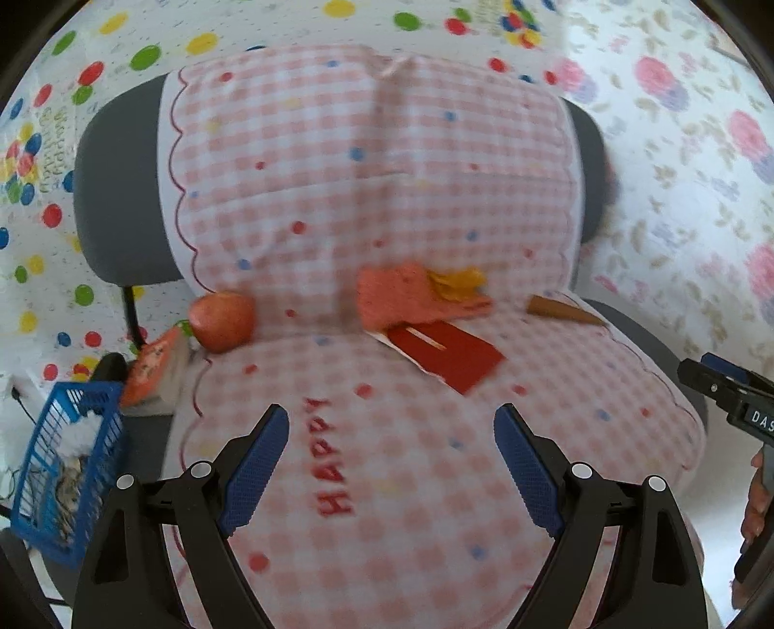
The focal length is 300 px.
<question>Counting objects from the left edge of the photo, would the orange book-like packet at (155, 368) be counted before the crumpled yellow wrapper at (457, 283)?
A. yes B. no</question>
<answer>A. yes</answer>
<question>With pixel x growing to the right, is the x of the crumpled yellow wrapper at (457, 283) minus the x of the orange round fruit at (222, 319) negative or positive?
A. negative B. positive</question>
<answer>B. positive</answer>
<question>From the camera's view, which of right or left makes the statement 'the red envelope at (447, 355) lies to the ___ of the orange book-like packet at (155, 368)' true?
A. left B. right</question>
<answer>B. right</answer>
